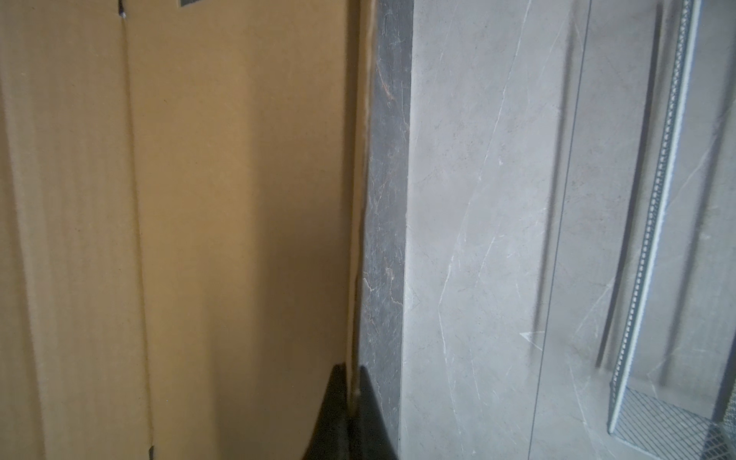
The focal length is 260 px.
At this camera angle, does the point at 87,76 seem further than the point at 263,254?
Yes

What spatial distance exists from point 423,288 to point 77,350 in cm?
46.9

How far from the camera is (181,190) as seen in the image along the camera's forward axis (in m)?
0.15

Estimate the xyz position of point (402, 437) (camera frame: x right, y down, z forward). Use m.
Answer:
(0.116, 0.448, 0.597)

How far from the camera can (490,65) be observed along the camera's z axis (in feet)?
1.27

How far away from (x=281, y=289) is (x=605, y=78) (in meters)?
0.44

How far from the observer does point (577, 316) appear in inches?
14.31

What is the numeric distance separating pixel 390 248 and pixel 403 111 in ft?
0.70

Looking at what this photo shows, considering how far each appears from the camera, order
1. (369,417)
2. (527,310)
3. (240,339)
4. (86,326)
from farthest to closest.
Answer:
(527,310) > (86,326) > (240,339) > (369,417)

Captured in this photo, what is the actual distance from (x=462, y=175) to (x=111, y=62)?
1.420 feet

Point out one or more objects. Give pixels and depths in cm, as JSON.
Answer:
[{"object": "paper box", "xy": [239, 199], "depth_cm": 12.8}]

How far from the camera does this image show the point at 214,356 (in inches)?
5.75

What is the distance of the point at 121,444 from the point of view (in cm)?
17.4

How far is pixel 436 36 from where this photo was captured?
42.9 centimetres

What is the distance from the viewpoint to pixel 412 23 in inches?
16.28

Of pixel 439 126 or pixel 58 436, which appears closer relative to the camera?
pixel 58 436

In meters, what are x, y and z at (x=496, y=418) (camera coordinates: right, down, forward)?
(0.256, 0.311, 0.457)

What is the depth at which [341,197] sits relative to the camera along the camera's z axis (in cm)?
10.4
